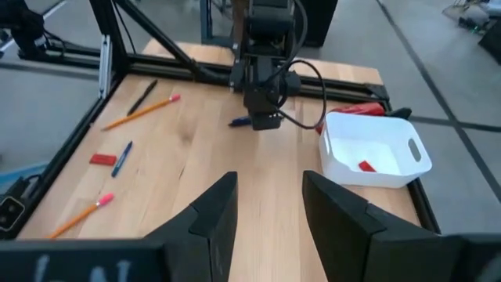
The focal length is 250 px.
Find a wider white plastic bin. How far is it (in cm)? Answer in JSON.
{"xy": [378, 140], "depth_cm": 61.3}
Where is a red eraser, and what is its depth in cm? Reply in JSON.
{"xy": [105, 160], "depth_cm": 51.7}
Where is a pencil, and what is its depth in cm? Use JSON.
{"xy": [174, 98], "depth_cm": 65.4}
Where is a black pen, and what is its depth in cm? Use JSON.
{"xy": [152, 85], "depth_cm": 67.8}
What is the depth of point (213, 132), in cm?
59.8
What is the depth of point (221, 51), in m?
0.82
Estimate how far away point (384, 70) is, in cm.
244.8
